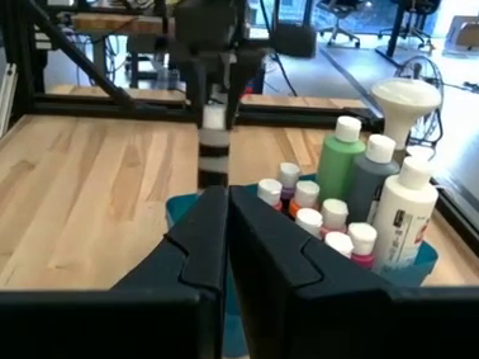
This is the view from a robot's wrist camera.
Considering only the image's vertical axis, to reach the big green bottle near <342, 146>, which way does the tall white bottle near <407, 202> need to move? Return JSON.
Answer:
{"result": "up"}
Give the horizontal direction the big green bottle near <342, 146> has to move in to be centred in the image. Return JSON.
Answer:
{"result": "left"}
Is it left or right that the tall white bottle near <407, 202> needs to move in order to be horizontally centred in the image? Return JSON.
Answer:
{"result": "left"}
